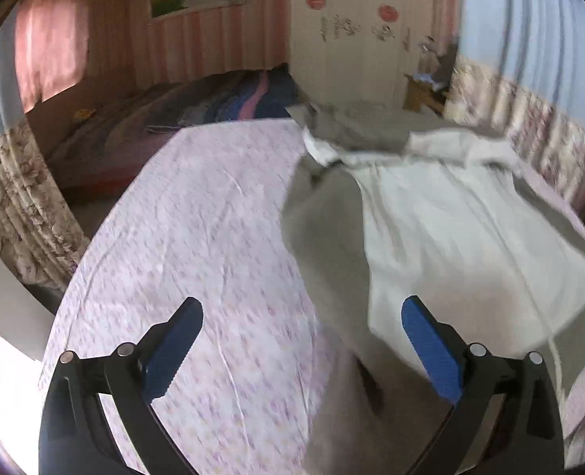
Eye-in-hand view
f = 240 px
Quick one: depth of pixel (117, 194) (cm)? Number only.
145.9
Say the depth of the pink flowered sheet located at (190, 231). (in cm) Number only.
27.0
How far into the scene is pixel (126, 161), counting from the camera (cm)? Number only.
127.4
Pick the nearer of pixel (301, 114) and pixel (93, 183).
pixel (301, 114)
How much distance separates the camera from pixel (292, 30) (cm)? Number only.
177.8
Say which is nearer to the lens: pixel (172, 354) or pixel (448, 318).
pixel (172, 354)
